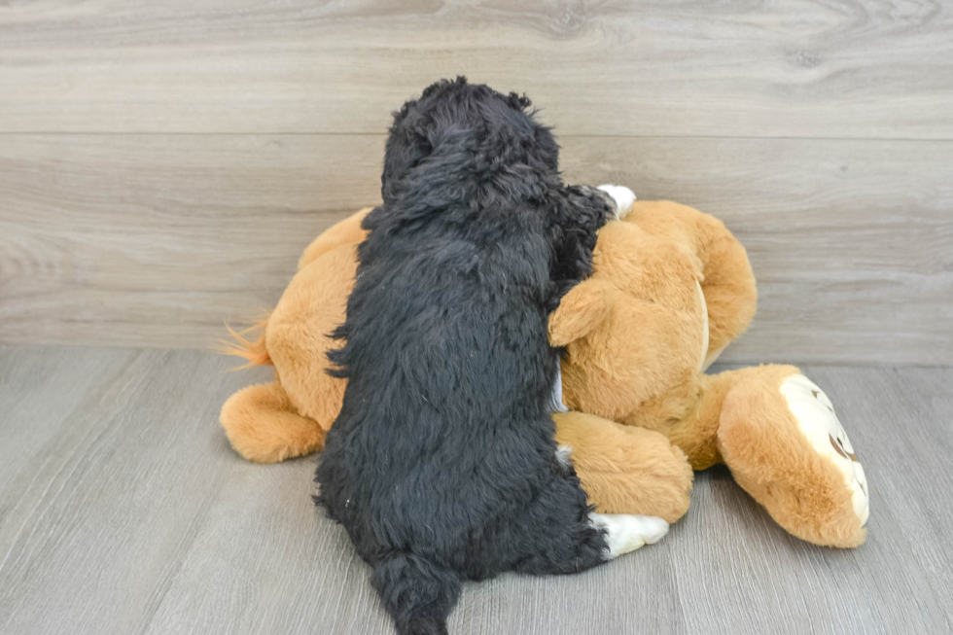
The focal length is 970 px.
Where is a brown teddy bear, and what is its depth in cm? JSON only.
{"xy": [605, 376], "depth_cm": 66.6}
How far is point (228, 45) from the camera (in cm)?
80.2
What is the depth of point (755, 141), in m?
0.80
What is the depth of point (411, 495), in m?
0.62
